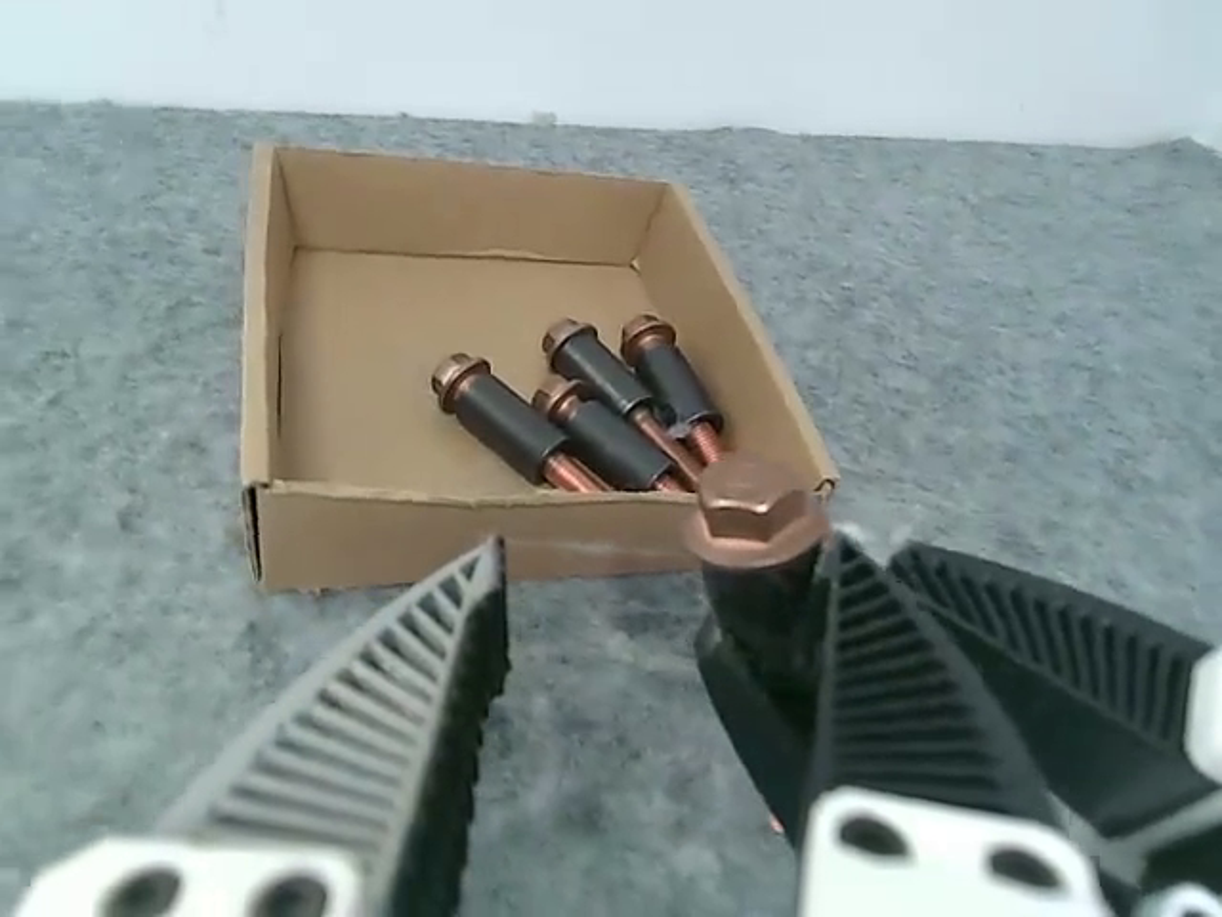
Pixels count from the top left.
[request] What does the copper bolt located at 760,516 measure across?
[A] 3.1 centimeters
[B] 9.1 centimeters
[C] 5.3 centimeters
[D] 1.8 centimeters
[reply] [D] 1.8 centimeters
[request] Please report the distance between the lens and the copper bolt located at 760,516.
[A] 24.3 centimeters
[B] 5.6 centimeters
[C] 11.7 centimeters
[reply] [C] 11.7 centimeters
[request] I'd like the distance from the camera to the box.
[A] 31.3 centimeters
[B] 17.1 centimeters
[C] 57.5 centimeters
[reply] [A] 31.3 centimeters
